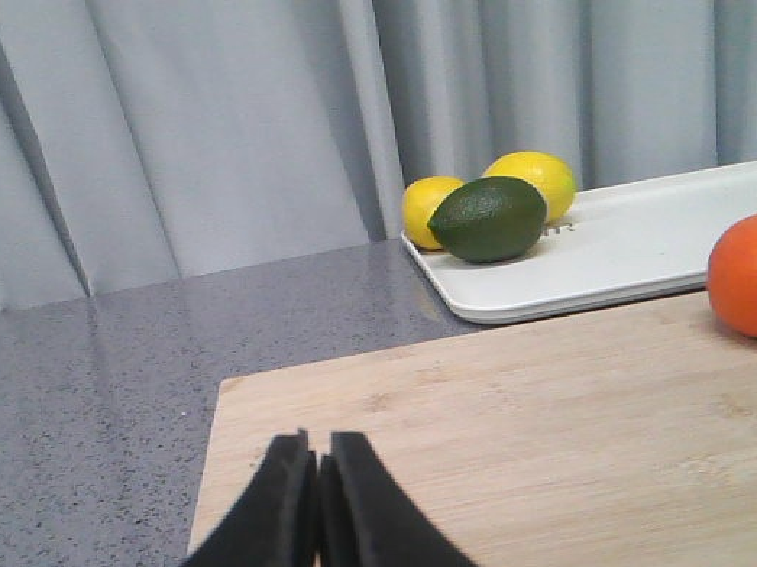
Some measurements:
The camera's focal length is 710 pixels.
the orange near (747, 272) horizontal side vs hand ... Right.
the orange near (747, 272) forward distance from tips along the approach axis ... 197 mm.
